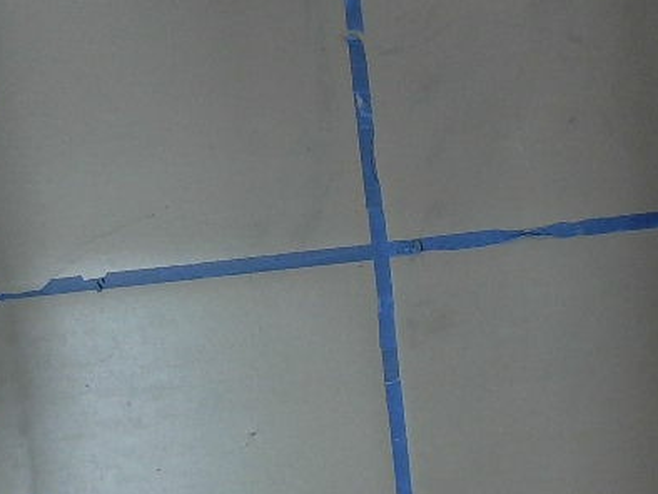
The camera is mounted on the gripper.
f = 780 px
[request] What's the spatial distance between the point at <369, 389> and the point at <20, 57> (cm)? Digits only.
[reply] 30.3
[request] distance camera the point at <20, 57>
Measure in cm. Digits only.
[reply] 49.2
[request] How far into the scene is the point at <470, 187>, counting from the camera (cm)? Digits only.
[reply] 48.4
